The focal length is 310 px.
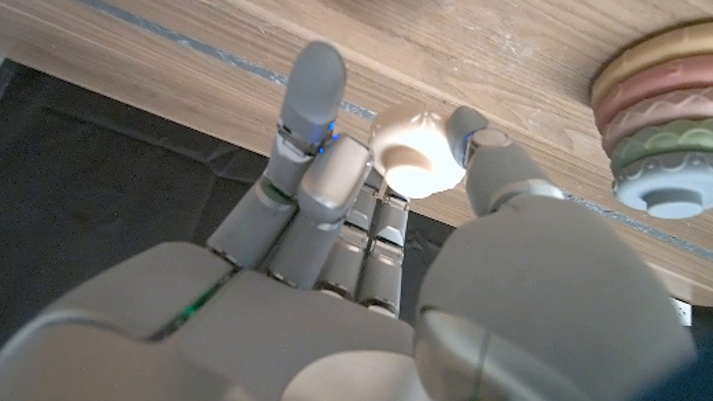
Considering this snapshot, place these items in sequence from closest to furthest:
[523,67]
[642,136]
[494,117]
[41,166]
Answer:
[642,136]
[523,67]
[494,117]
[41,166]

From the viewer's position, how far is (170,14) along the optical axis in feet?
1.01

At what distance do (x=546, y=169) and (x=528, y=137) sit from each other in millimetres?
67

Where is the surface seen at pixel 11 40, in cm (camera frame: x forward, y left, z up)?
(44.6, 48.6, 20.7)

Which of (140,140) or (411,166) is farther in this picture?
(140,140)

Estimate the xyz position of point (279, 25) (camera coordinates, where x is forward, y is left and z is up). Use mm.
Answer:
(280, 68, 143)

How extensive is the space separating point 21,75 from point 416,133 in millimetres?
733

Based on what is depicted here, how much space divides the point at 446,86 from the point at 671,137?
16.1 centimetres

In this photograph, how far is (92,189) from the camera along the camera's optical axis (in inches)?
19.93

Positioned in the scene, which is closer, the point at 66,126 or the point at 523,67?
the point at 523,67

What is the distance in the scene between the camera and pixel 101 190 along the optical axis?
0.51m

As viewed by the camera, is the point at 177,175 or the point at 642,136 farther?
the point at 177,175

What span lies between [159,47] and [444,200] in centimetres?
45.0

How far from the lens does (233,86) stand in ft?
1.29

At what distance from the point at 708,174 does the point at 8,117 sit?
0.85 m

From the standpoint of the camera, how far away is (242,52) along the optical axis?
329mm

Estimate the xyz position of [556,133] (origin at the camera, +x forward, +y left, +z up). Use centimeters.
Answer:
(30.5, -19.7, 6.0)

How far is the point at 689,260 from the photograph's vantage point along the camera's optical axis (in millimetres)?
479

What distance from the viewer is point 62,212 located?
49.0 centimetres

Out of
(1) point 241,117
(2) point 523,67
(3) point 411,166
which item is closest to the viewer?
(3) point 411,166

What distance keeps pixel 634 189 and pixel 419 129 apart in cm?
16.8

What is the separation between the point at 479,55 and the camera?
0.25 metres

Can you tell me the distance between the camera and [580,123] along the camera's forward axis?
284mm
